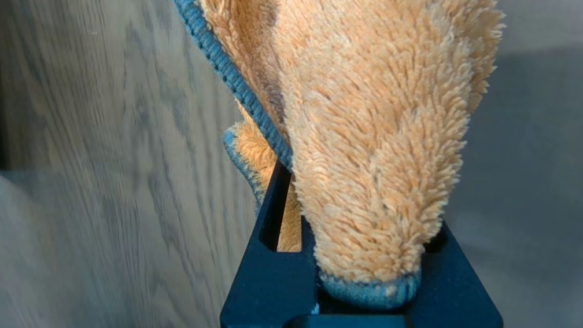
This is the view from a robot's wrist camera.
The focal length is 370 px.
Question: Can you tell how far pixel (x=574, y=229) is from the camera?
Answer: 18.1 cm

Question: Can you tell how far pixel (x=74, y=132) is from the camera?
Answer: 35.9 cm

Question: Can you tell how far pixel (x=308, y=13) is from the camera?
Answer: 6.8 cm

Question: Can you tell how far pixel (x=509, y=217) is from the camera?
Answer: 19.5 cm

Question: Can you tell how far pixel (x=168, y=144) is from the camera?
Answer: 30.2 cm

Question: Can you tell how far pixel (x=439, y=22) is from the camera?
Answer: 6.1 cm

